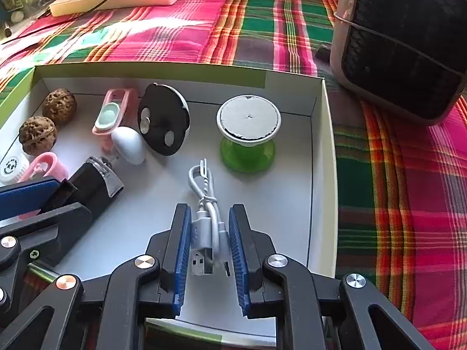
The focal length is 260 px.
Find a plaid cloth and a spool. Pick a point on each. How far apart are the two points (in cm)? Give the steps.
Plaid cloth: pixel (413, 220), depth ≈ 11.9 cm
Spool: pixel (247, 120), depth ≈ 13.2 cm
Gap across the image ≈ 12.4 cm
Depth gap = 13.2 − 11.9 = 1.3 cm
Total distance = √(gap across the image² + depth gap²) = √(12.4² + 1.3²) = 12.5 cm
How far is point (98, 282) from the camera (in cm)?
7.1
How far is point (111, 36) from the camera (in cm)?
27.3
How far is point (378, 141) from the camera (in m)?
0.16
